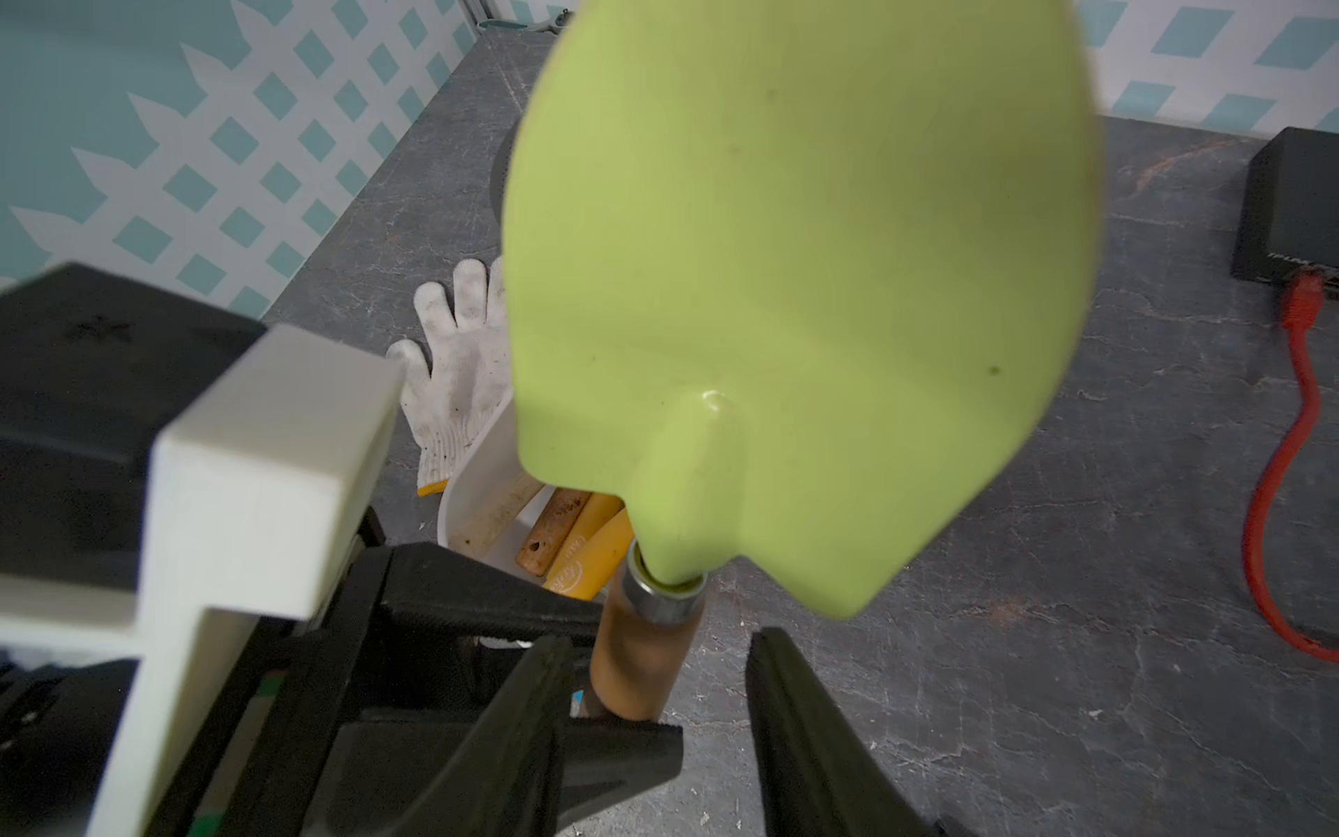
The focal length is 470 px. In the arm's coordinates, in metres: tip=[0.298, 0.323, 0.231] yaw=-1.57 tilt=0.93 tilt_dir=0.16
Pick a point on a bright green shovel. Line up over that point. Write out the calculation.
Bright green shovel: at (774, 132)
Going straight down, the gripper lands at: (730, 656)
Gap right in the image ~ 0.025 m
Gap up in the image ~ 0.045 m
Image right, in the arm's axes = (cos(yaw), sin(yaw)) = (cos(-1.57), sin(-1.57)) = (0.001, -1.000)
Image up, in the arm's axes = (-sin(yaw), cos(yaw)) = (1.000, 0.001)
Move = gap right * image right + gap up * image up = 0.025 * (0.001, -1.000) + 0.045 * (1.000, 0.001) = (0.045, -0.025) m
Goal = tip + move = (0.298, 0.323) + (0.045, -0.025) = (0.343, 0.298) m
Length of the move = sqrt(0.045**2 + (-0.025)**2) = 0.051 m
Already lined up (within 0.02 m)? 0.051 >= 0.02, so no
